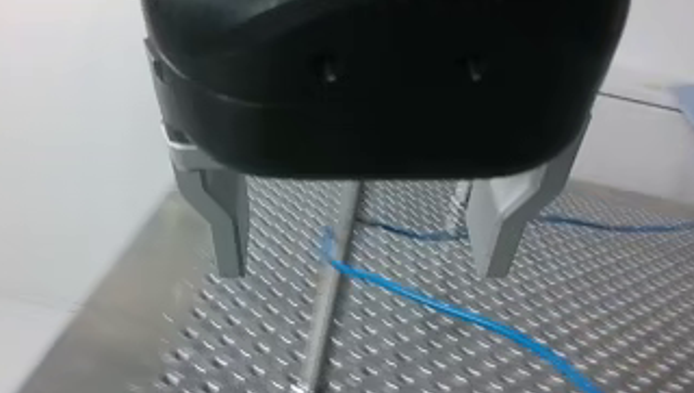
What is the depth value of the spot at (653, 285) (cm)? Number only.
55.1
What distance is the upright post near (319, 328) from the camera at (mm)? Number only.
311
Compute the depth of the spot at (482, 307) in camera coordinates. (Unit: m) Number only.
0.455
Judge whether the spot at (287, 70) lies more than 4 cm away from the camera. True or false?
true
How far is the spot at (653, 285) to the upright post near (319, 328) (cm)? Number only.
35.6
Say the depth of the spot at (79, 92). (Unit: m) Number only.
1.214
